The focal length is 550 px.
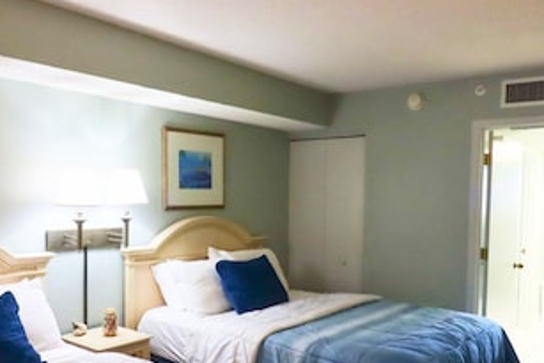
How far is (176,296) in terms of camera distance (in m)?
3.77

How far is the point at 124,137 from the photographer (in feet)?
12.5

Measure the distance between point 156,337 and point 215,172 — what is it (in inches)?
60.1

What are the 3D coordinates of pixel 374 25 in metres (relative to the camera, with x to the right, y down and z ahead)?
(0.55, -0.83, 3.11)

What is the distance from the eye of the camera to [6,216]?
10.1 ft

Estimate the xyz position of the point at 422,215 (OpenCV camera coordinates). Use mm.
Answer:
(1227, 292, 4600)

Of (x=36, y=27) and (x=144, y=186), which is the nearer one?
(x=36, y=27)

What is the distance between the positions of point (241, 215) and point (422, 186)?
5.03ft

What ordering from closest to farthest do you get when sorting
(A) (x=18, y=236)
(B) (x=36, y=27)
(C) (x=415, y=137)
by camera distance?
(B) (x=36, y=27), (A) (x=18, y=236), (C) (x=415, y=137)

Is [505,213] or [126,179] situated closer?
[126,179]

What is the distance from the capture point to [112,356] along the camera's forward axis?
2.58m

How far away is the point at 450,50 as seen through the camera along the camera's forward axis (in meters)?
3.62

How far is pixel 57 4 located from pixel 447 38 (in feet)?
7.09

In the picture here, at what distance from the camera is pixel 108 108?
3.71m

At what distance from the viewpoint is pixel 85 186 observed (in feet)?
10.8

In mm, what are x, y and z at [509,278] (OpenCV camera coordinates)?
(2283, 961, 5411)

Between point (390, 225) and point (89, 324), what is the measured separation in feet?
8.60

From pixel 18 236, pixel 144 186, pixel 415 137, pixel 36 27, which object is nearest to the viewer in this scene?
pixel 36 27

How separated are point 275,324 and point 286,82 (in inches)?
81.5

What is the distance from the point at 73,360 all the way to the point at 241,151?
8.82ft

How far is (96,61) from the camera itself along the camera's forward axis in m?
2.97

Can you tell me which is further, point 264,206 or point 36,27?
point 264,206

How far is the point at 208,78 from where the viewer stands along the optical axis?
3716 mm
